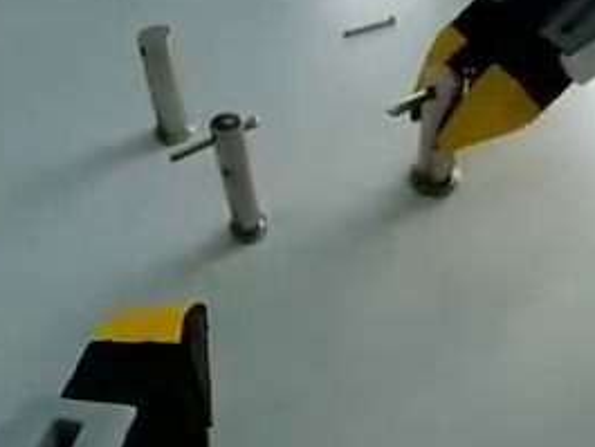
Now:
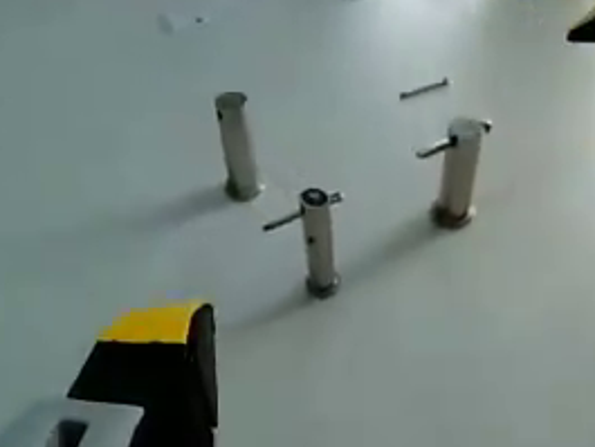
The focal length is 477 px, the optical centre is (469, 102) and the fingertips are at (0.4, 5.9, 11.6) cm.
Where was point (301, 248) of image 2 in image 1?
[220, 183]
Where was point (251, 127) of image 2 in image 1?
[175, 62]
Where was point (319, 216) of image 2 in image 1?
[233, 144]
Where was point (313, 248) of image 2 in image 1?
[230, 182]
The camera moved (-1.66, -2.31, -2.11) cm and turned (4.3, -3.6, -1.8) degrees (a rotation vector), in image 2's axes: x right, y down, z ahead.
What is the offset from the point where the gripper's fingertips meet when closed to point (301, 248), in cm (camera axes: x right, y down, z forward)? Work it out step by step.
Match in image 1: (220, 183)
Lens distortion: too large to triangulate
Depth ≈ 24.5 cm
Right of the camera ≈ -9.3 cm
Down from the camera ≈ 8.1 cm
From the fingertips = (right, down, depth) - fingertips = (-9.3, 8.1, 24.5) - (0.4, 5.9, 11.6) = (-9.7, 2.2, 12.9) cm
Between the fingers? no
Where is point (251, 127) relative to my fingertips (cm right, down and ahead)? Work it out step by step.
Match in image 1: (175, 62)
Lens distortion: too large to triangulate
Depth ≈ 25.6 cm
Right of the camera ≈ -12.7 cm
Down from the camera ≈ 1.4 cm
From the fingertips = (right, down, depth) - fingertips = (-12.7, 1.4, 25.6) - (0.4, 5.9, 11.6) = (-13.1, -4.5, 14.0) cm
Between the fingers? no
